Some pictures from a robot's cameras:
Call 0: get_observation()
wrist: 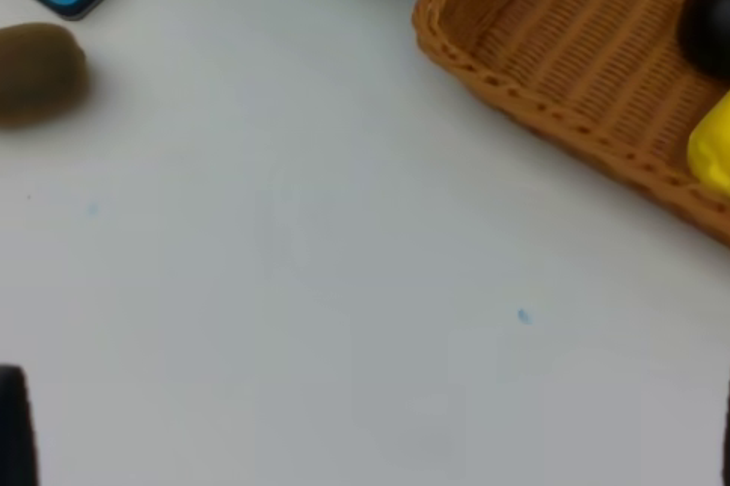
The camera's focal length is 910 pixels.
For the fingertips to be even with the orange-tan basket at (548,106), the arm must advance 359 mm.
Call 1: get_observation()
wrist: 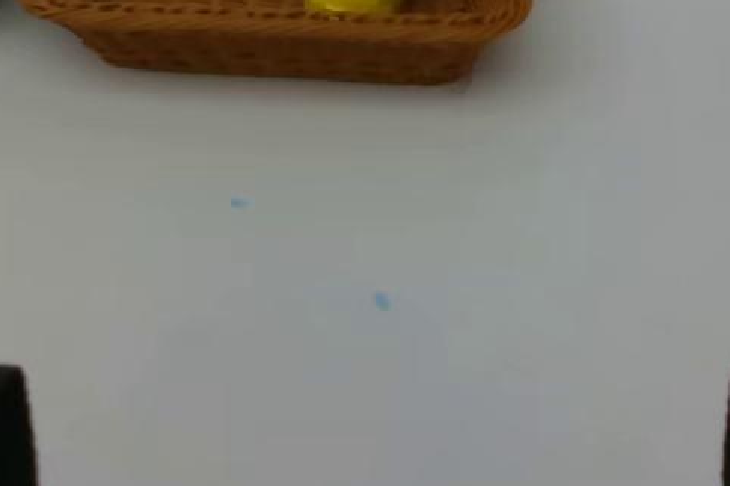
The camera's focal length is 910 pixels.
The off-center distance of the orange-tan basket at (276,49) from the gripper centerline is 46 mm to the left.
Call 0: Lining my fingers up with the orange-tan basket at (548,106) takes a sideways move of 101 mm to the right.
